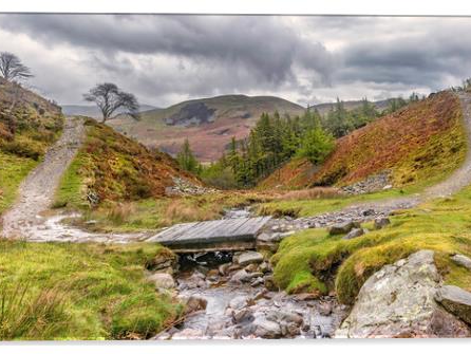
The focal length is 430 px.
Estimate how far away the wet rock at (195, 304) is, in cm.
556.6
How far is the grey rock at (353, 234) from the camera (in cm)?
600.4
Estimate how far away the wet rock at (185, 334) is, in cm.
515.6
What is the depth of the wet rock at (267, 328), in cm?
505.1
